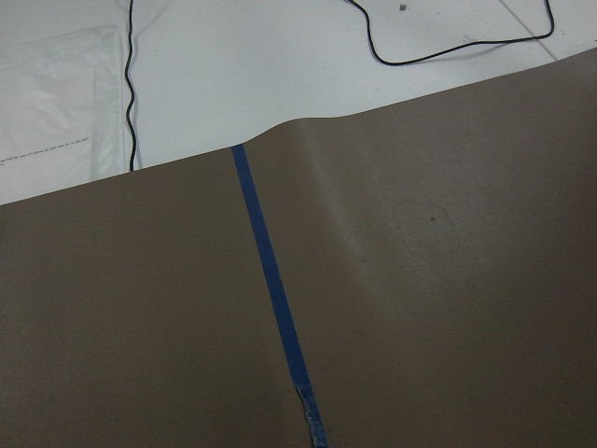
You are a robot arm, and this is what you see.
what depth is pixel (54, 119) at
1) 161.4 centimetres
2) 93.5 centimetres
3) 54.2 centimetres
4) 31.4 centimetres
3) 54.2 centimetres
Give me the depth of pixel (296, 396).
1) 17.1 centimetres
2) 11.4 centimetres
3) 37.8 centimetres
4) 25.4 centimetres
4) 25.4 centimetres
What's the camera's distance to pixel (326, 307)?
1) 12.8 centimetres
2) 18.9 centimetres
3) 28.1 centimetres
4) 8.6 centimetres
3) 28.1 centimetres
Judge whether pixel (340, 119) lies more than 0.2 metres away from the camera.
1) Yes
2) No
1) Yes
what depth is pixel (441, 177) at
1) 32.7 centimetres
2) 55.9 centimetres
1) 32.7 centimetres
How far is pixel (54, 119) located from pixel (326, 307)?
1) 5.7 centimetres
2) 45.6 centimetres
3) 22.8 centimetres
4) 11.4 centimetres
2) 45.6 centimetres
